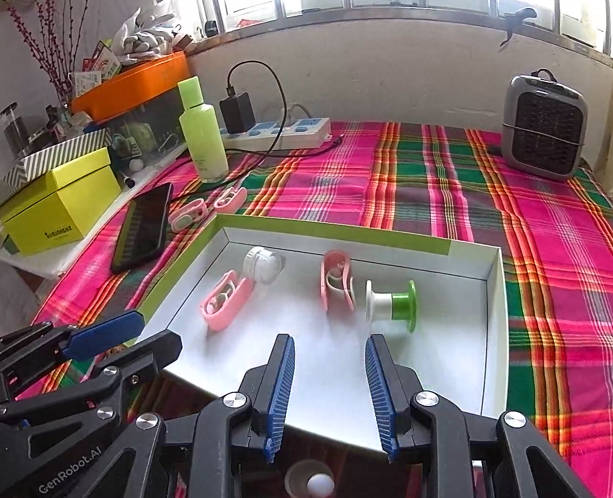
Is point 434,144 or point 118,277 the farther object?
point 434,144

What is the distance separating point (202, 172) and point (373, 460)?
39.4cm

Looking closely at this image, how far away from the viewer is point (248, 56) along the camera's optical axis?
0.532 m

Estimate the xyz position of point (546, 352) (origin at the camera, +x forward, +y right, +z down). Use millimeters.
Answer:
(142, 162, 68)

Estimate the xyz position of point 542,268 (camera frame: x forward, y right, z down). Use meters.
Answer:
(0.194, 0.201, 0.013)

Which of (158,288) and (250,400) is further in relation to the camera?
(158,288)

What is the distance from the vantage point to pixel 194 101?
336mm

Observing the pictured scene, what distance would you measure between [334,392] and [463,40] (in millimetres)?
589

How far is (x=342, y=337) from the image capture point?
0.623ft

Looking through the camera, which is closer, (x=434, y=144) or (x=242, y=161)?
(x=434, y=144)

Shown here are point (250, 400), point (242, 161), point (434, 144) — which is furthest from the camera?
point (242, 161)

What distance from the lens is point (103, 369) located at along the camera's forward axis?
0.102 meters

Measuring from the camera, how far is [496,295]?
0.167 metres

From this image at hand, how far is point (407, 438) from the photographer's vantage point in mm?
63

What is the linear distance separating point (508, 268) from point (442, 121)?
1.374 feet

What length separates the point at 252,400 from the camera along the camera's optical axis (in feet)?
0.256

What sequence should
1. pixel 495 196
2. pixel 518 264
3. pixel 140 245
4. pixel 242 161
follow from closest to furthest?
pixel 518 264 < pixel 495 196 < pixel 140 245 < pixel 242 161

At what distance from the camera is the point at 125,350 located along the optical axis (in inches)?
4.65

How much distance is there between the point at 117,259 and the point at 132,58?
0.395m

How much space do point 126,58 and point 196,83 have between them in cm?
25.4

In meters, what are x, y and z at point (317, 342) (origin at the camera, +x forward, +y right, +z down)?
(0.190, 0.007, 0.062)

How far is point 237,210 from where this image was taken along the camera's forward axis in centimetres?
33.1

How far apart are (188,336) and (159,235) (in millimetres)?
153
